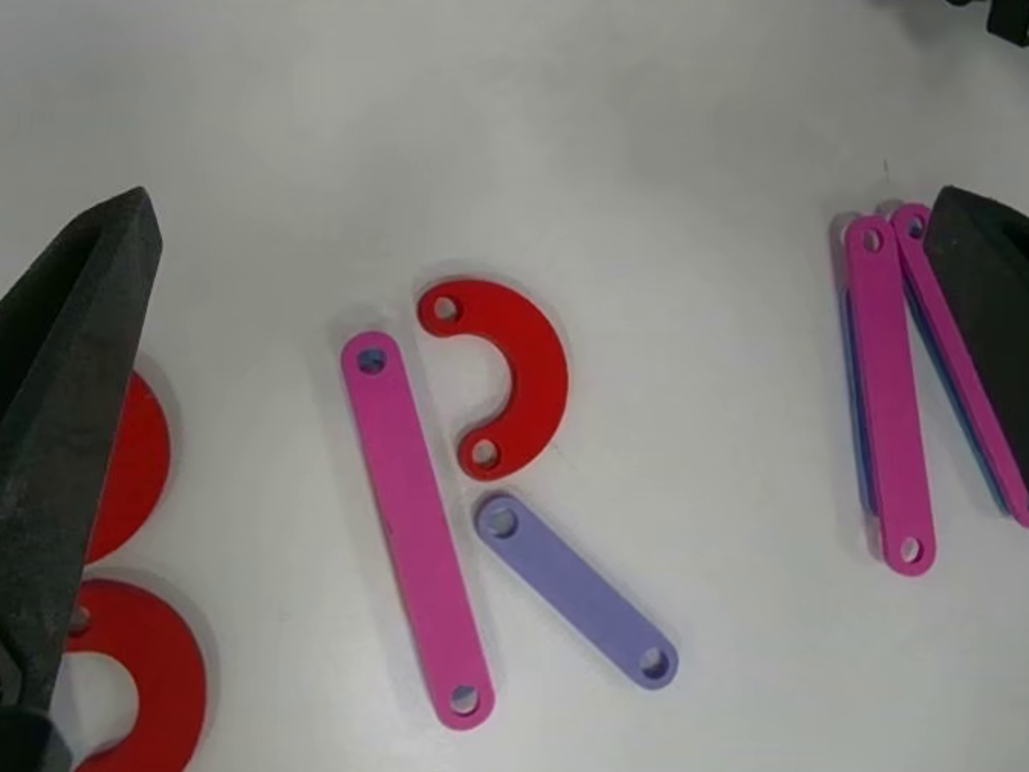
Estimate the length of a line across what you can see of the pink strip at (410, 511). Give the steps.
Actual size ≈ 13.1 cm
Endpoints: (362, 333), (470, 727)
Size in pixels = √((470 - 362)² + (727 - 333)²) = 409 px
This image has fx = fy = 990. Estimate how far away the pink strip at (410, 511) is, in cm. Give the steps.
Distance from the camera = focal length × actual size / size in pixels = 990 × 13.1 / 409 = 31.7 cm
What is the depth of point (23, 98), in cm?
32.6
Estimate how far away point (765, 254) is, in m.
0.368
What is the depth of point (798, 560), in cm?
35.3
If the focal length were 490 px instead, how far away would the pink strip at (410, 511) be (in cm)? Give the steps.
Distance from the camera = focal length × actual size / size in pixels = 490 × 13.1 / 409 = 15.7 cm
